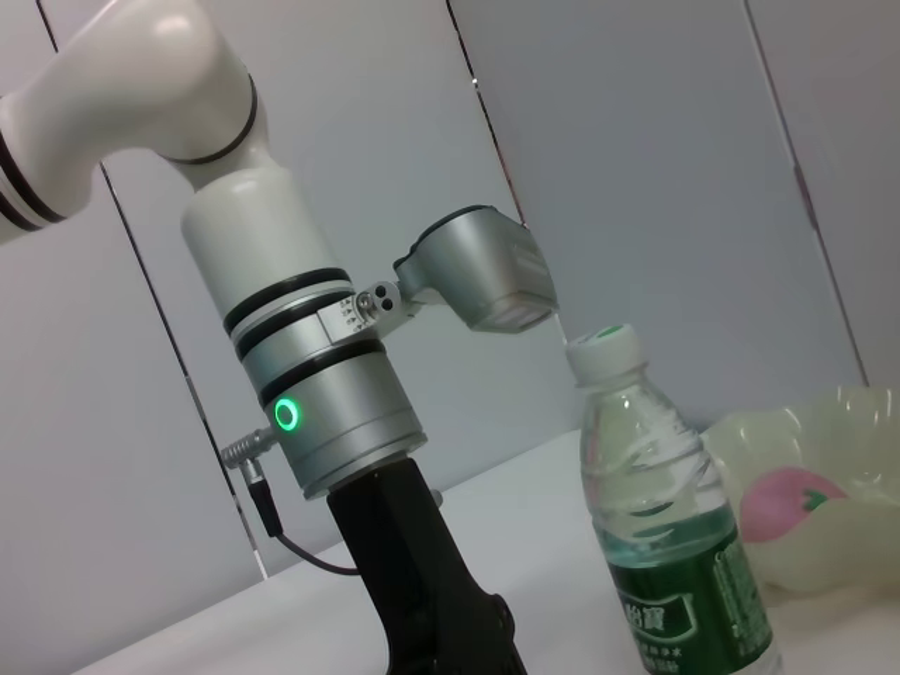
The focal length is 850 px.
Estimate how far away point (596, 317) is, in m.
0.916
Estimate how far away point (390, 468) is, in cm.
36.7
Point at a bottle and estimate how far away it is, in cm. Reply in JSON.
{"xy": [657, 502], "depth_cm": 36.0}
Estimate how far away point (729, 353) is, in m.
0.747
